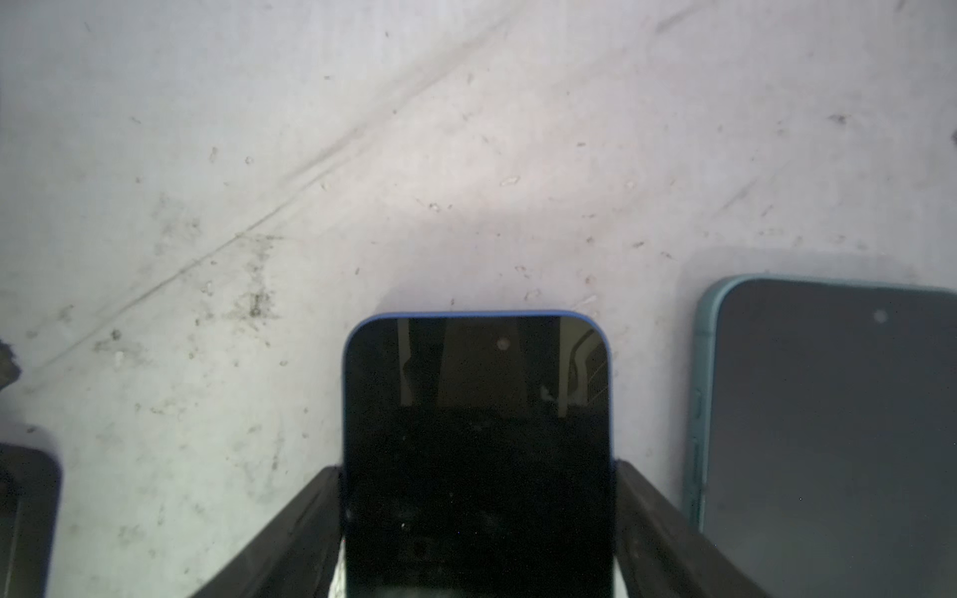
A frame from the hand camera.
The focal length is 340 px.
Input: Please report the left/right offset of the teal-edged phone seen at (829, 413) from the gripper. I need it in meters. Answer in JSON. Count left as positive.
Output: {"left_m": -0.093}
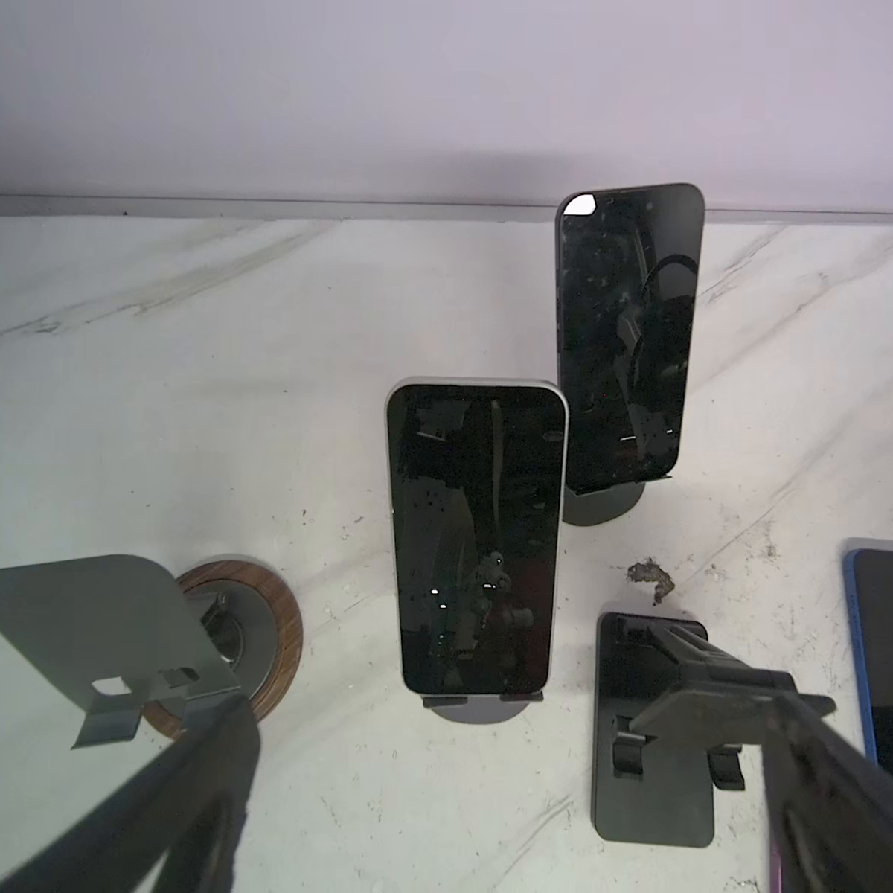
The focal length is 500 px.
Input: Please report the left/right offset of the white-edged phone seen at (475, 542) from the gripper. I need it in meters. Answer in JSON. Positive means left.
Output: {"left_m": 0.015}
